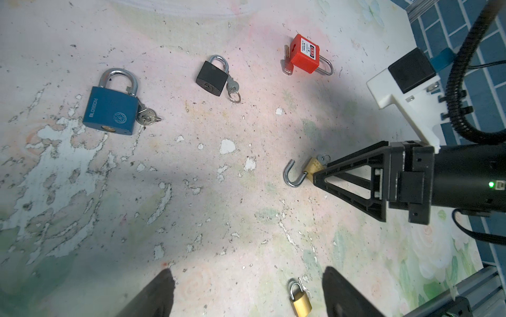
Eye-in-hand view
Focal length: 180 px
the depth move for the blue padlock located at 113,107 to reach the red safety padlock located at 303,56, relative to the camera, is farther
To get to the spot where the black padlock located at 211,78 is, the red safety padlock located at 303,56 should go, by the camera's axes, 5.2 in left, 2.6 in down and 2.6 in back.
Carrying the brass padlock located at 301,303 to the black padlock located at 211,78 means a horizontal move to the left in the frame.
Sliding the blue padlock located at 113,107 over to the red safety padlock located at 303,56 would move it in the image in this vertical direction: up.
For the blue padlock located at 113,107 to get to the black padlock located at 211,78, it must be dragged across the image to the right.
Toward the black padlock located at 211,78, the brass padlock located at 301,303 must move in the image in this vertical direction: up.
